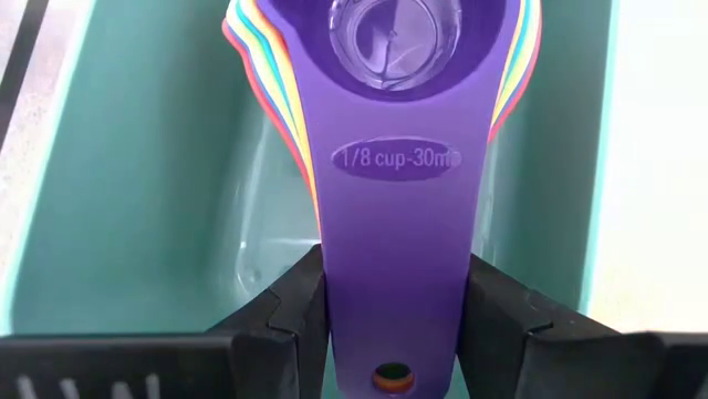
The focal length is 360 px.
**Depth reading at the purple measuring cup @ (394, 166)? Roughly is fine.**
Relative to the camera, the purple measuring cup @ (394, 166) sits at a depth of 7 centimeters.

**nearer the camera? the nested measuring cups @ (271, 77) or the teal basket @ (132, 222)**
Checking the nested measuring cups @ (271, 77) against the teal basket @ (132, 222), the one with less depth is the nested measuring cups.

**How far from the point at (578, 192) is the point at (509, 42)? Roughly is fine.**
From the point at (509, 42) to the point at (578, 192) it is 7 centimeters.

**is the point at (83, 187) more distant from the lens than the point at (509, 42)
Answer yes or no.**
Yes.

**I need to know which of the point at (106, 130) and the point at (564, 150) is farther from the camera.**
Depth comparison of the point at (106, 130) and the point at (564, 150): the farther is the point at (564, 150).

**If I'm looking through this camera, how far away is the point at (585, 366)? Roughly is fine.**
The point at (585, 366) lies at roughly 5 centimeters from the camera.

